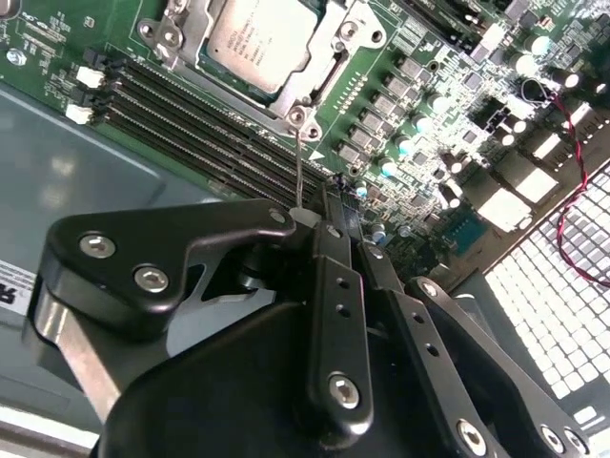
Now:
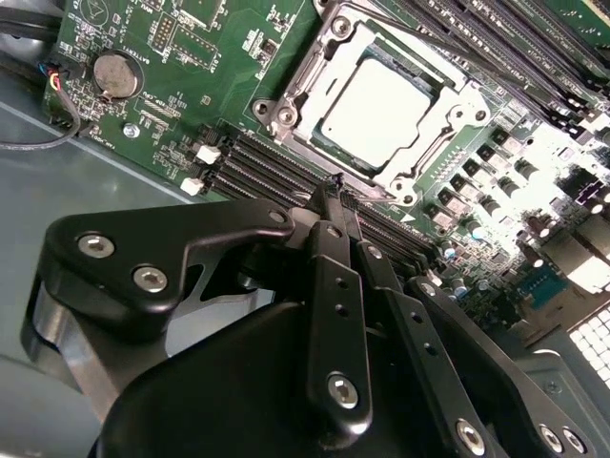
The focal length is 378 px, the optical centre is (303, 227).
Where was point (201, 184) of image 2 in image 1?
[89, 112]
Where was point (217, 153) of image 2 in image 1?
[100, 76]
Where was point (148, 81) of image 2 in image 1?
[26, 1]
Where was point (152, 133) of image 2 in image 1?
[39, 60]
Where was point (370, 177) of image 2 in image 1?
[266, 106]
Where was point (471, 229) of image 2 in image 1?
[382, 166]
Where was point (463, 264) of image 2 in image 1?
[382, 208]
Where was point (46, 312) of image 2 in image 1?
on the gripper
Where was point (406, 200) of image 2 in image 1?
[312, 135]
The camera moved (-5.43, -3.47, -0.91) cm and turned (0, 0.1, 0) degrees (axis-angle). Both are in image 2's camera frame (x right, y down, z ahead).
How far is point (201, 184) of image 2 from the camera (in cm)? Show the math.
Match in image 1: (89, 112)
Lens distortion: small
With the camera's turn undone = (89, 112) rotated by (0, -0.1, 0) degrees = (88, 112)
Disparity in x = 88 − 201 = -113 px
Pixels from centre = 88 − 303 = -215 px
Depth = (focal length × move right − pixels from centre × move ahead) / disparity = (378 × (-5.43) − (-215) × (-0.91)) / (-113) = (-2052.54 − 195.65) / (-113) = -2248.19 / (-113) = 19.9 cm
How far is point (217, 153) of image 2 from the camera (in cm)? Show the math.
Match in image 1: (100, 76)
Lens distortion: small
With the camera's turn undone = (100, 76) rotated by (0, -0.1, 0) degrees = (99, 76)
Disparity in x = 99 − 217 = -118 px
Pixels from centre = 99 − 303 = -204 px
Depth = (focal length × move right − pixels from centre × move ahead) / disparity = (378 × (-5.43) − (-204) × (-0.91)) / (-118) = (-2052.54 − 185.64) / (-118) = -2238.18 / (-118) = 19.0 cm
